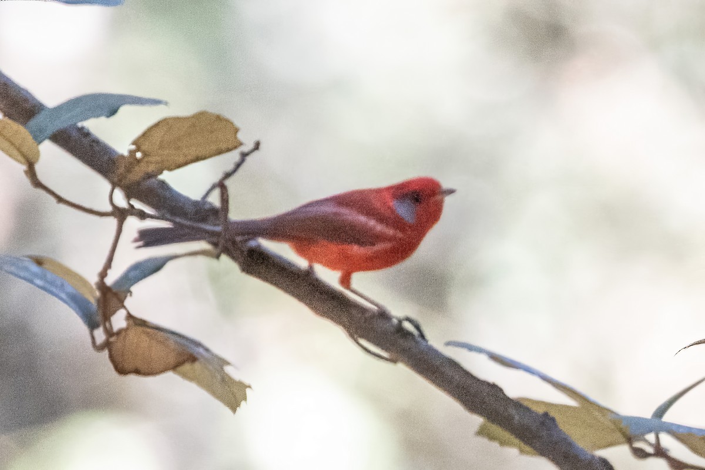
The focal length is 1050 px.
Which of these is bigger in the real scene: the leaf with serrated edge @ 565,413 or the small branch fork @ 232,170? leaf with serrated edge
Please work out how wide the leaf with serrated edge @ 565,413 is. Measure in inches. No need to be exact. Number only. 1
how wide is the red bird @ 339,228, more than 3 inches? No.
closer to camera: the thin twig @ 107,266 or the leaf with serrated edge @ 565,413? thin twig
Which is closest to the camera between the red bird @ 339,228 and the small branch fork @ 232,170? small branch fork
